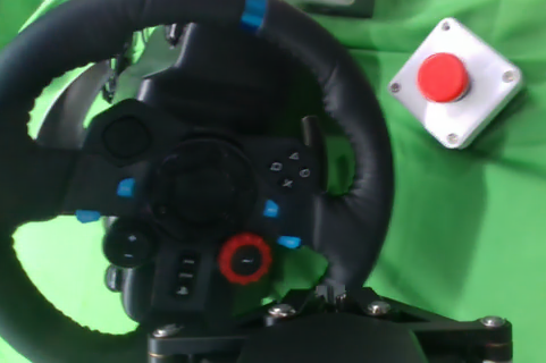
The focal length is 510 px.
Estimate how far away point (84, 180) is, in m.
0.306
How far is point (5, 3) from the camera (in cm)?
58.3
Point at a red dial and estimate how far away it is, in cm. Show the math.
Position in the image: (246, 254)
Edge pixels: (226, 278), (263, 240)
Size in the image = sqrt((263 - 226)^2 + (278 - 240)^2) = 53 px
Real size: about 3.5 cm
Distance from the camera = focal length * real size / size in the image = 510 * 3.5 / 53 = 33.7 cm
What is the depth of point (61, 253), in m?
0.615
